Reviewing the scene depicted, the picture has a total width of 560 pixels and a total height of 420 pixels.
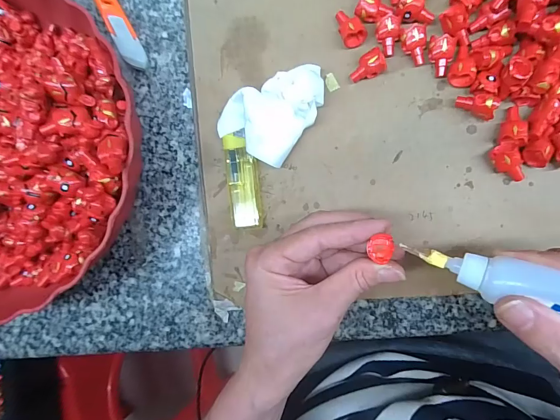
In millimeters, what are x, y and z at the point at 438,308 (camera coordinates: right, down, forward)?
(114, 70, 244)

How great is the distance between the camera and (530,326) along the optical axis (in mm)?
148

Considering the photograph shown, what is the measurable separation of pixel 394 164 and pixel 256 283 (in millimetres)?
125

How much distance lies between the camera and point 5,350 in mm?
325

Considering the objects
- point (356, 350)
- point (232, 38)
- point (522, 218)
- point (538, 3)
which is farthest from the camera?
point (356, 350)

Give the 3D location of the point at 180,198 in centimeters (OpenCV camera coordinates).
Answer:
(-7.7, -0.9, 28.8)

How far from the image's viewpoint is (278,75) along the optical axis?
0.809 ft

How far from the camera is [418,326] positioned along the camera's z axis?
0.809ft

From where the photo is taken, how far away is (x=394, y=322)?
0.823 feet

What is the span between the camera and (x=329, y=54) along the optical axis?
0.830ft

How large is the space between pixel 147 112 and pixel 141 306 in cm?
15.6

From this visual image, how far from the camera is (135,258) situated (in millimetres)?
297

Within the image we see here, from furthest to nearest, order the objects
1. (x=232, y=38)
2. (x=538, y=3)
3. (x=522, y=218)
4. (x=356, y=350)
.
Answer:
(x=356, y=350) > (x=232, y=38) > (x=522, y=218) > (x=538, y=3)

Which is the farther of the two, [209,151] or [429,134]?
[209,151]

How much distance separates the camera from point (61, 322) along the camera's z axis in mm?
312

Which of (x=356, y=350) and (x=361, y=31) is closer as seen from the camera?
(x=361, y=31)

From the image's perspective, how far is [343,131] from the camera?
9.91 inches

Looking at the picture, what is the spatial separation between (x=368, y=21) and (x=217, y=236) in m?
0.19

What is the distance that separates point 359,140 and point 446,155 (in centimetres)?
6.1

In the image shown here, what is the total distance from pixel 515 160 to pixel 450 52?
0.270 feet

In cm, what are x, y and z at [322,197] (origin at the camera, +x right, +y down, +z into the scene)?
(3.2, -0.9, 25.6)

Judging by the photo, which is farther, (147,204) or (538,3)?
(147,204)

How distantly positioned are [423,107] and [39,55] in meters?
0.28
